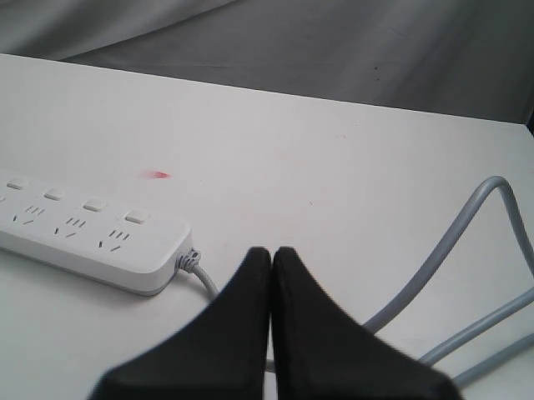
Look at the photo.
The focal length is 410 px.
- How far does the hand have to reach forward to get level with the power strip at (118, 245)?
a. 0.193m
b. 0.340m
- a
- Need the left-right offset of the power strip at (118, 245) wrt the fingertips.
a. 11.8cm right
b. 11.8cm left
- b
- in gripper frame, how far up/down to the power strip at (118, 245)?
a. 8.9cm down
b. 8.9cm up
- a
